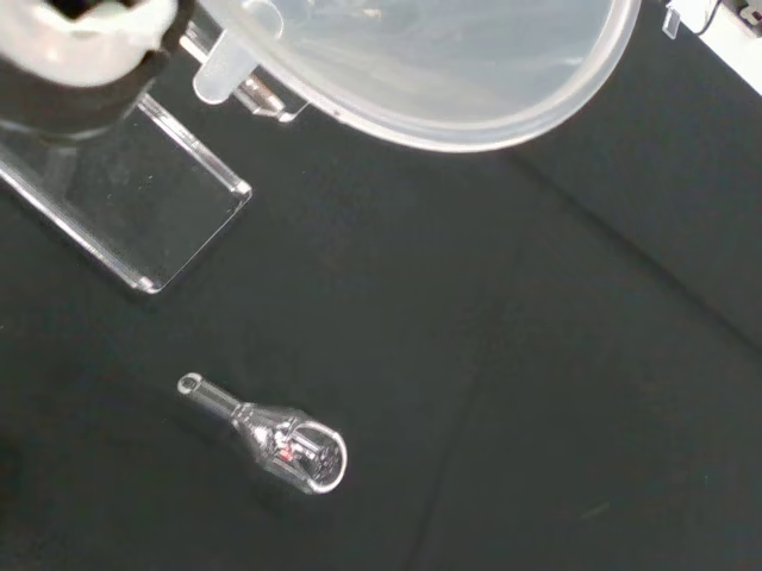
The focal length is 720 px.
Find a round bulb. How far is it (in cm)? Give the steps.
Pixel: (280, 439)
Edge pixels: (179, 378), (343, 476)
Span in pixels = sqrt((343 - 179)^2 + (476 - 378)^2) = 191 px
Real span ≈ 11.2 cm
Distance = focal length * real span / span in pixels = 720 * 11.2 / 191 = 42.2 cm
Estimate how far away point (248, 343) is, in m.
0.435
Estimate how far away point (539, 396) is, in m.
0.536
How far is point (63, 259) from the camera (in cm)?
39.8
